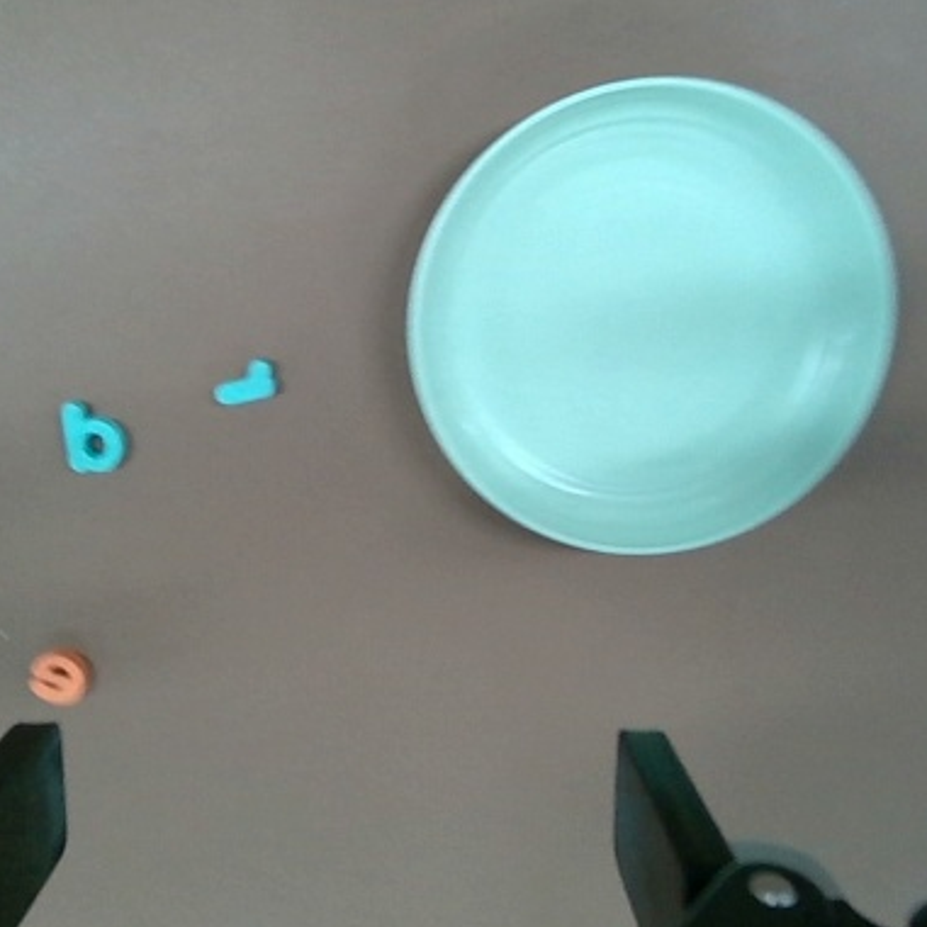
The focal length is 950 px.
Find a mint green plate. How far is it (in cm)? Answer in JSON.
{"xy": [655, 288], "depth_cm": 40.4}
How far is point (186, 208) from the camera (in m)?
0.41
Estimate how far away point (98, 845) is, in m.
0.48
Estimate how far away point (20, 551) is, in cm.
44.2
